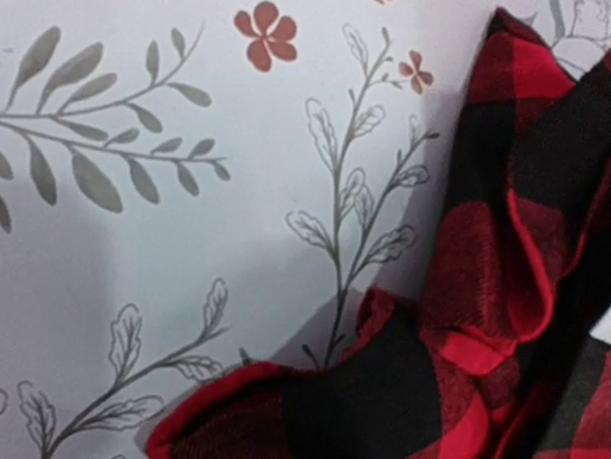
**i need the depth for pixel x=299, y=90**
roughly 10.7 centimetres

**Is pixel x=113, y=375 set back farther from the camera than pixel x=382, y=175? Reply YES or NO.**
NO

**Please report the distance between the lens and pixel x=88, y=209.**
roughly 8.3 centimetres

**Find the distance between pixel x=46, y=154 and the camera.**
roughly 7.9 centimetres

